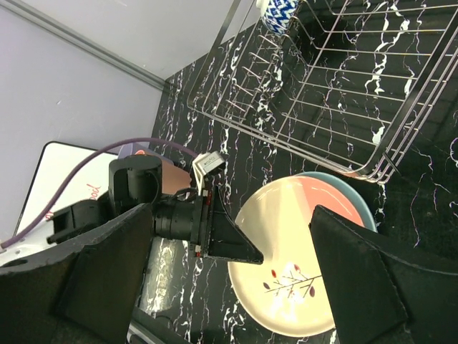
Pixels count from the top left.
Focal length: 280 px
**Question:** Is the plate at (280,292) at a distance of less than 100 mm from the tips of the gripper fingers? (yes/no)
**Answer:** No.

**Question:** Is the dish rack at (340,92) at a distance of less than 900 mm from the tips of the gripper fingers? (yes/no)
**Answer:** Yes.

**Question:** Is the blue-white patterned bowl at (277,12) at a distance of less than 300 mm from the tips of the gripper fingers? (yes/no)
**Answer:** No.

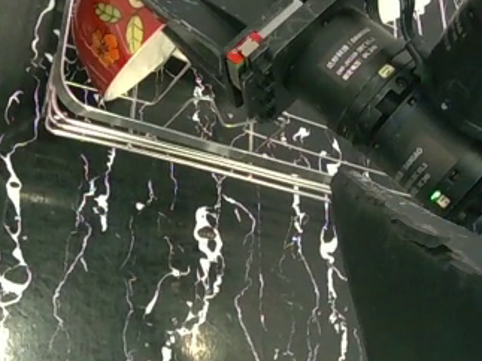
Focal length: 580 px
**Question:** Is the red flowered bowl at (121,42) at a distance of less than 110 mm from the tips of the gripper fingers? (yes/no)
**Answer:** No.

